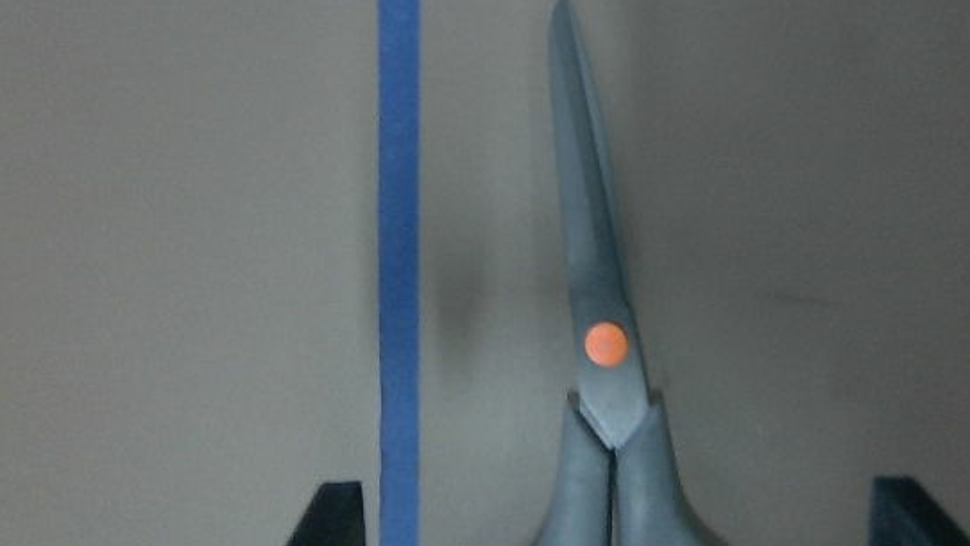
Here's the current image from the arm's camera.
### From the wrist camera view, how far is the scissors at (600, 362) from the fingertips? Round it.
4 centimetres

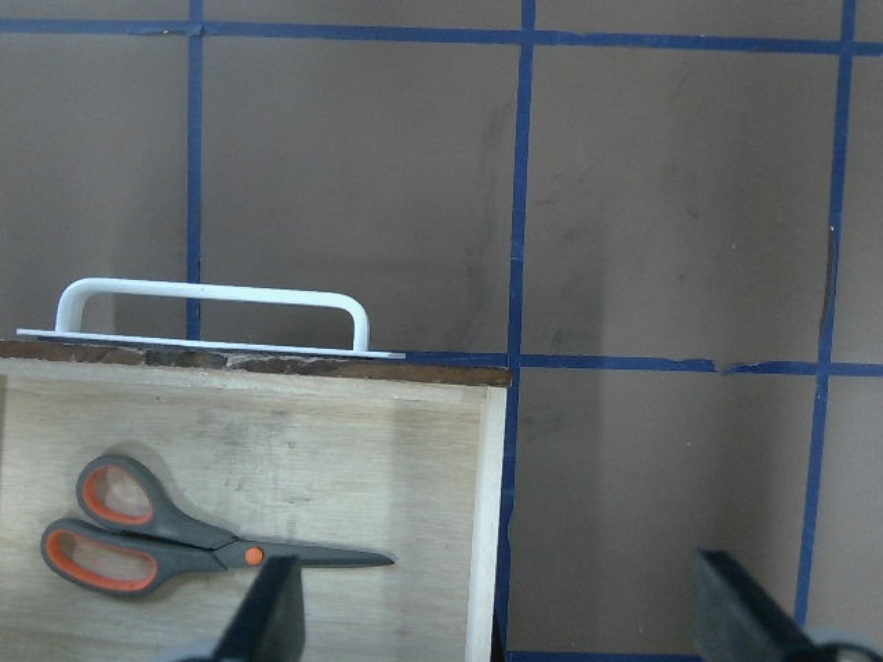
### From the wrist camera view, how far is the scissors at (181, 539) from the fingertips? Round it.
27 centimetres

